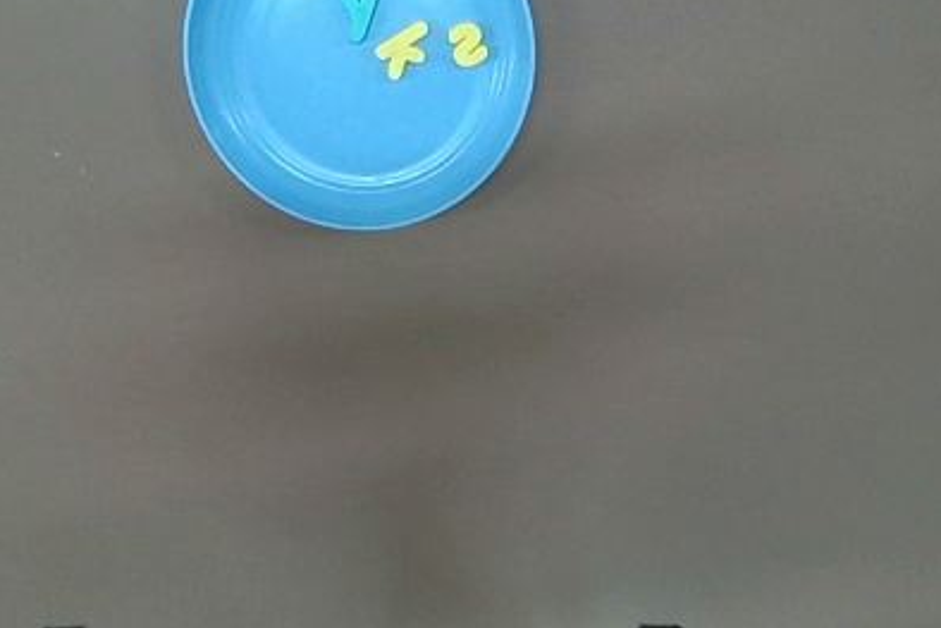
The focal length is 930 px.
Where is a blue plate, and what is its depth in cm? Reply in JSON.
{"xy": [357, 17], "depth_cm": 52.5}
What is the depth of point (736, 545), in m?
0.663
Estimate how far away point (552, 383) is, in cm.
61.7
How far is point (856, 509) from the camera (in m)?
0.653
